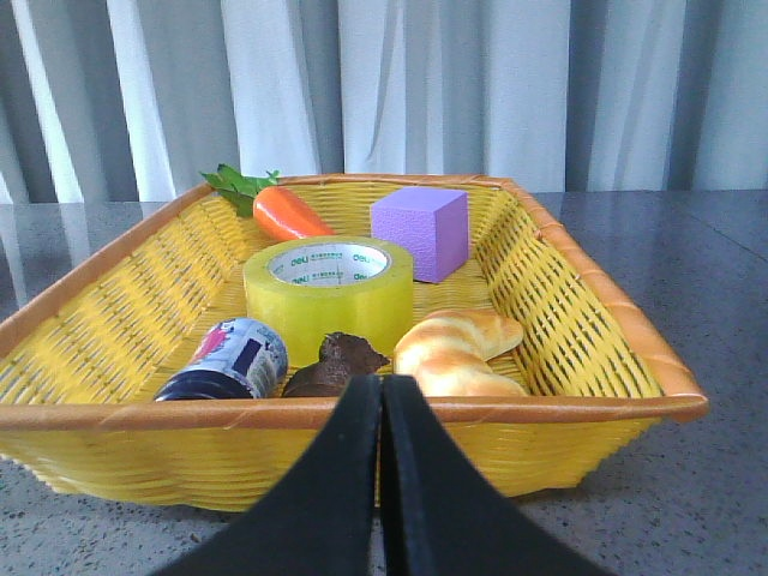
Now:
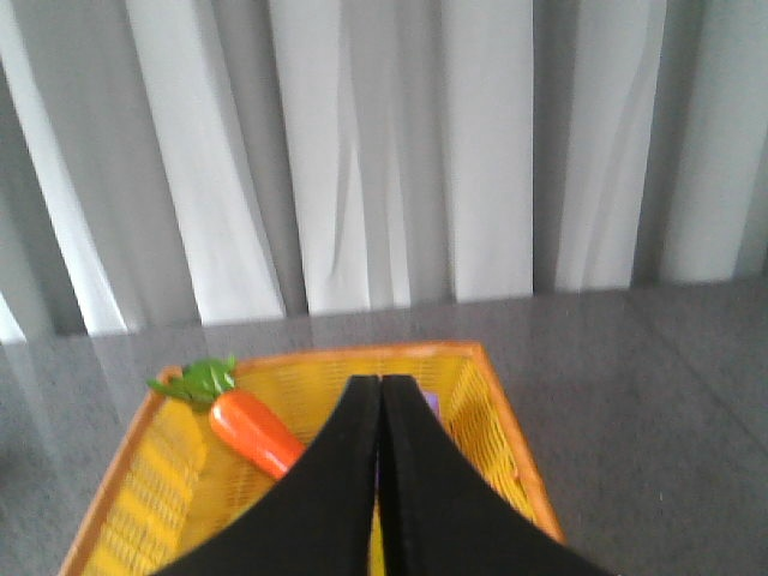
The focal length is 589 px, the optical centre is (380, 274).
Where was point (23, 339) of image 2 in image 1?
[81, 200]
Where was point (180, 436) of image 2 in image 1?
[223, 225]
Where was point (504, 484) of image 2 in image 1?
[526, 246]
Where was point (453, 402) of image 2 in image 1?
[481, 229]
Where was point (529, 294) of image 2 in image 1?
[561, 191]
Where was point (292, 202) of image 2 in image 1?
[339, 80]
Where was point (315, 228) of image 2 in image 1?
[358, 104]
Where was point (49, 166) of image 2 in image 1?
[124, 22]
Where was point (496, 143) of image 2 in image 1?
[536, 23]
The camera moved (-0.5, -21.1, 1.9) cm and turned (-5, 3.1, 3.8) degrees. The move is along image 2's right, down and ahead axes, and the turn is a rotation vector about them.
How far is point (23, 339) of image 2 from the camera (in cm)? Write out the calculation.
In image 1: (81, 200)
Lens distortion: small
Corrected for the turn = (81, 200) rotated by (5, -3.1, -3.8) degrees = (29, 166)
Disparity in y = 166 - 339 = -173 px
Pixels from centre = 166 - 274 = -108 px
Depth = (focal length * move down - pixels from centre * move ahead) / disparity = (589 * (-21.1) - (-108) * 1.9) / (-173) = (-12427.9 - (-205.2)) / (-173) = -12222.7 / (-173) = 70.7 cm
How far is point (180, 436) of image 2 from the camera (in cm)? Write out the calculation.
In image 1: (223, 225)
Lens distortion: small
Corrected for the turn = (223, 225) rotated by (5, -3.1, -3.8) degrees = (182, 183)
Disparity in y = 183 - 436 = -253 px
Pixels from centre = 183 - 274 = -91 px
Depth = (focal length * move down - pixels from centre * move ahead) / disparity = (589 * (-21.1) - (-91) * 1.9) / (-253) = (-12427.9 - (-172.9)) / (-253) = -12255 / (-253) = 48.4 cm
